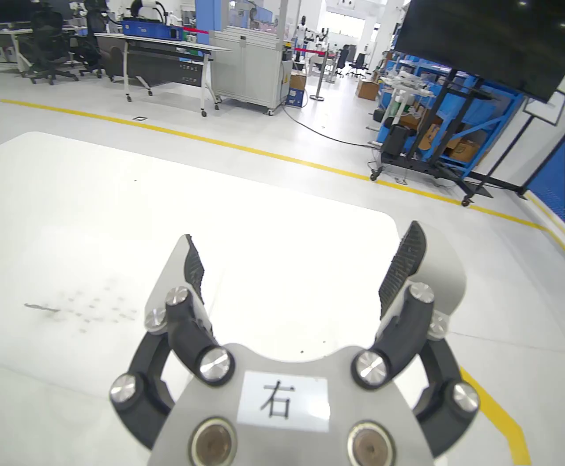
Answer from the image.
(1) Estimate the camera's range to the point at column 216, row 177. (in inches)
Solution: 19.1 in
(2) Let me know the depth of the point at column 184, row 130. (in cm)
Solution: 232.3 cm
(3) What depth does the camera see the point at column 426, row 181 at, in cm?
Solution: 203.6 cm
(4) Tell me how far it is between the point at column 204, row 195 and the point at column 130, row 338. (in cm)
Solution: 27.8 cm
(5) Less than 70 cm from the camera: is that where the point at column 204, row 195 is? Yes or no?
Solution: Yes
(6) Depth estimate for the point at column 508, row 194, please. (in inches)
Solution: 78.9 in
